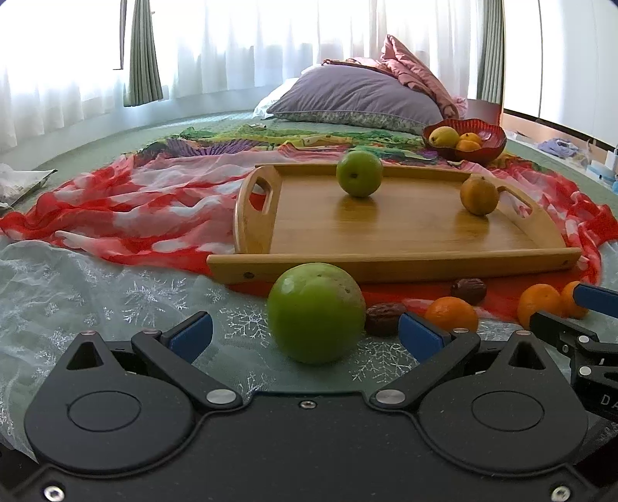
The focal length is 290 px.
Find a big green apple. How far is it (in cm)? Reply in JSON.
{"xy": [316, 313], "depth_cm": 13.6}
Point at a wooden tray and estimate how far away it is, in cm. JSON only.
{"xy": [406, 236], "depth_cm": 27.3}
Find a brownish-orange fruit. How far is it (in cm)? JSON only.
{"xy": [479, 195], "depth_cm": 29.8}
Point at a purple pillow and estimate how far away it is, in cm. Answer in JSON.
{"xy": [355, 97], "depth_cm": 94.2}
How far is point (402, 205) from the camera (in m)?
0.334
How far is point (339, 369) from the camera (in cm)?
15.3
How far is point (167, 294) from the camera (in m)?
0.204
